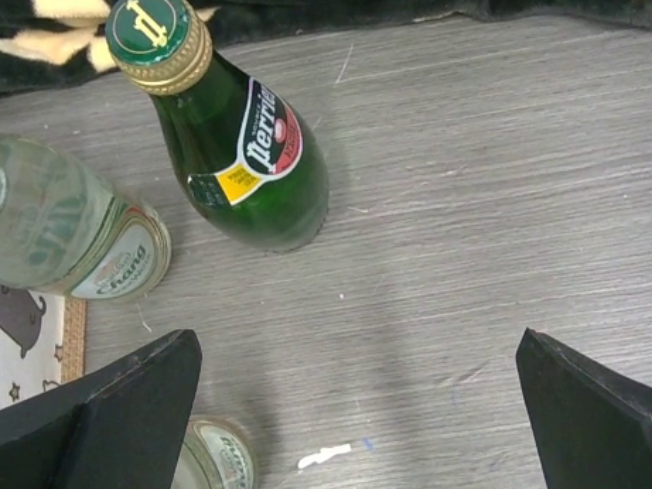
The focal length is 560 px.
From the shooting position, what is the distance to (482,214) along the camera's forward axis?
32.6 centimetres

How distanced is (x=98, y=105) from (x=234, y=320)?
16.9cm

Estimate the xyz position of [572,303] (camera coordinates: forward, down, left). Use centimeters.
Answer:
(30.9, 3.4, -14.2)

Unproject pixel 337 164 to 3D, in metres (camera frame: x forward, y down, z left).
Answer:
(0.345, -0.049, -0.007)

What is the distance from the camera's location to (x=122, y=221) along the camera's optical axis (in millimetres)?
275

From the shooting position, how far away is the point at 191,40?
16.5 centimetres

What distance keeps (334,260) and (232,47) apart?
156 mm

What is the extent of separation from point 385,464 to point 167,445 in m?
0.206

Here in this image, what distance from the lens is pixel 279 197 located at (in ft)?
0.817

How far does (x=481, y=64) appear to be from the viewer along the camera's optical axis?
1.133ft

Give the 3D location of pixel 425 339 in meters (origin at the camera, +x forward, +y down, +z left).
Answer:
(0.316, 0.055, -0.057)

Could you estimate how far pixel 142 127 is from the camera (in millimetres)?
367

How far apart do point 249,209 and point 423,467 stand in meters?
0.174

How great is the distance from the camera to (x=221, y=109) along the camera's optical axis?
0.652ft

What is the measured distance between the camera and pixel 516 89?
0.339 metres

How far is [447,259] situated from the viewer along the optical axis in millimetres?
324

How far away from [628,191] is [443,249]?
11.5 cm

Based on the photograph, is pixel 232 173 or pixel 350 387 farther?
pixel 350 387

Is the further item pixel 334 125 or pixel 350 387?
pixel 334 125

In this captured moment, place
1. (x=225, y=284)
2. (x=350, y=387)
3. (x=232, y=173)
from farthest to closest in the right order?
1. (x=225, y=284)
2. (x=350, y=387)
3. (x=232, y=173)

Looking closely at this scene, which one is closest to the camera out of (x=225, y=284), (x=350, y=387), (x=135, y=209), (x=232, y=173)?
(x=232, y=173)

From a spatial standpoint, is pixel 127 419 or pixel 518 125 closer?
pixel 127 419

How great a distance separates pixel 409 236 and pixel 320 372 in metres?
0.096
